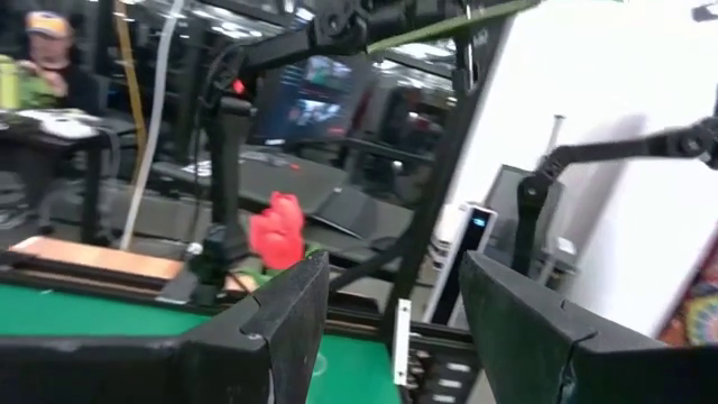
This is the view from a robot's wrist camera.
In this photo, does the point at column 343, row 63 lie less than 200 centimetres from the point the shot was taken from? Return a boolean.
True

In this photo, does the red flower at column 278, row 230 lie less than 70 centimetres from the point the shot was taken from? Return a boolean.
True

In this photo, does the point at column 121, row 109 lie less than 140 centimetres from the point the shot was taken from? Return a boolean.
False

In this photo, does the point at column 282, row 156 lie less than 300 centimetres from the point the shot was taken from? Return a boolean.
True

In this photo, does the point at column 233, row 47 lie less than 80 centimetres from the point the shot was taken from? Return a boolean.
True

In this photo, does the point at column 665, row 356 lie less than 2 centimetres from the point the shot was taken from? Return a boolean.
False

